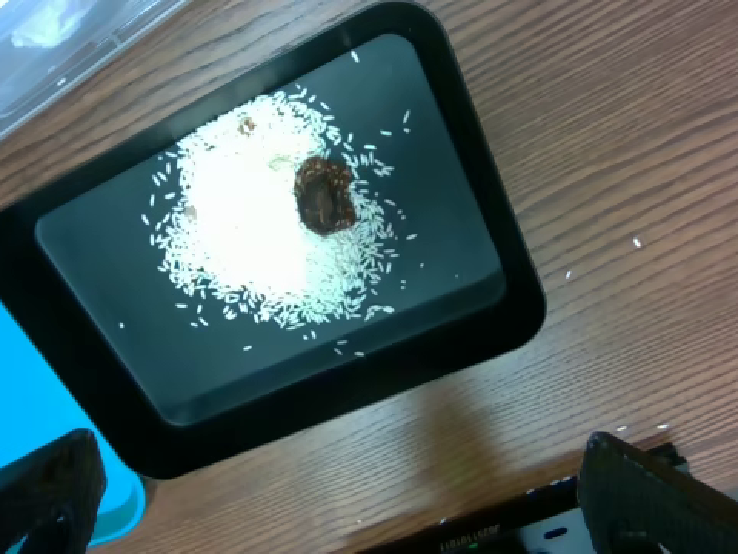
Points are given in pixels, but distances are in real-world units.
As the crow flies, the point at <494, 102> to the point at <139, 28> is 19.2cm.
The segment joining the point at <598, 111> and the point at <216, 277> has a length of 23.7cm.
The camera sees the point at <482, 319> at a depth of 31.1cm.
From the look of it, the point at <216, 277> is 30.2cm from the camera.
Going straight from the point at <457, 105> to the point at <482, 319> covers 12.7cm.
Measured from the camera, the point at <139, 28> is 25.2cm away.
The point at <457, 105> has a depth from the camera of 26.4cm.
